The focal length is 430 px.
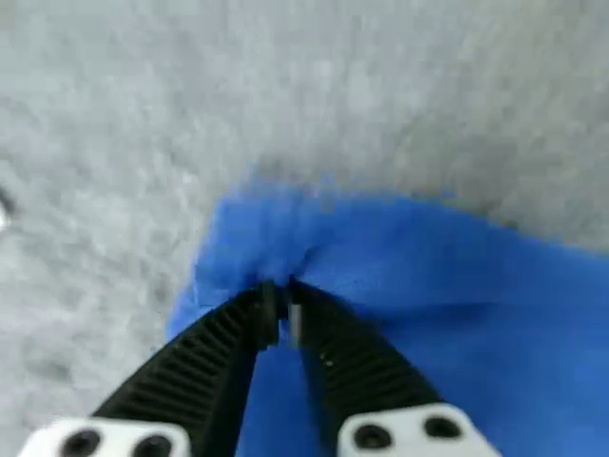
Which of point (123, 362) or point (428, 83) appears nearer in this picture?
point (428, 83)

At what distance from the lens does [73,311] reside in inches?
4.77

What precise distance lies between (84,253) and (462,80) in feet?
0.331

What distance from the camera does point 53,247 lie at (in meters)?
0.112

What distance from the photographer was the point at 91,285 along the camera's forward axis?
4.63 inches

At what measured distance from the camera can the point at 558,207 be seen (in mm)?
106

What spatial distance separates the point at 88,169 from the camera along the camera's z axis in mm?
104

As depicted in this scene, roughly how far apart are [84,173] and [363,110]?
67 millimetres

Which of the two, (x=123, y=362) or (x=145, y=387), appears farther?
(x=123, y=362)

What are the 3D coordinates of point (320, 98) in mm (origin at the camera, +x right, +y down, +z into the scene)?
(6, -28, 96)

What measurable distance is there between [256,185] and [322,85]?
28 mm

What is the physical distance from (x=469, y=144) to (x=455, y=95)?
12 mm

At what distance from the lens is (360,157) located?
0.333ft

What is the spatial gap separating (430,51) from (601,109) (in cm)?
4.2

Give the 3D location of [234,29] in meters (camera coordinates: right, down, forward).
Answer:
(-0.012, -0.040, 0.091)

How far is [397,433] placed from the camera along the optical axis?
73mm

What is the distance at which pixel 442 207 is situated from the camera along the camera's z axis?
0.107m

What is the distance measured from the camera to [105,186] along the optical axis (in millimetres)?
105

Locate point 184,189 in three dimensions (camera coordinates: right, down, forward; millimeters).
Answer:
(-27, -8, 106)
